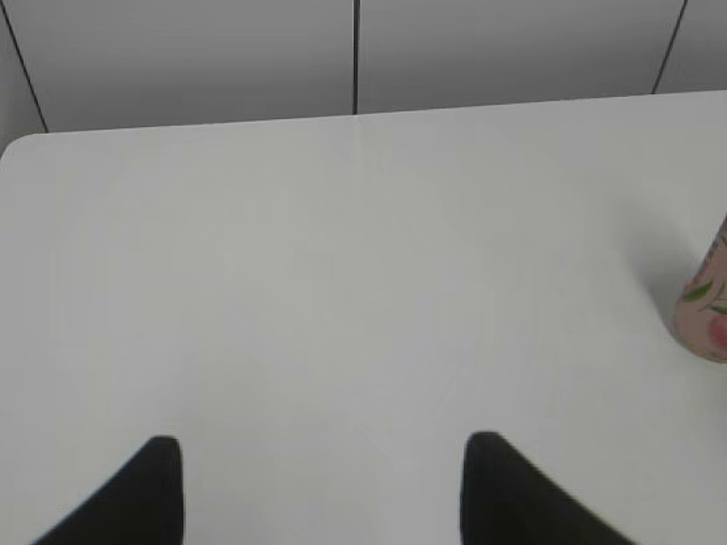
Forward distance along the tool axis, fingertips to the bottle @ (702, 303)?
12.9 in along the approach axis.
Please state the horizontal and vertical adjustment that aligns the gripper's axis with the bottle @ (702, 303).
Move the gripper 10.7 in to the right and 3.8 in down.
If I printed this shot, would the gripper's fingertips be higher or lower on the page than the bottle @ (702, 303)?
The gripper's fingertips are lower in the shot.
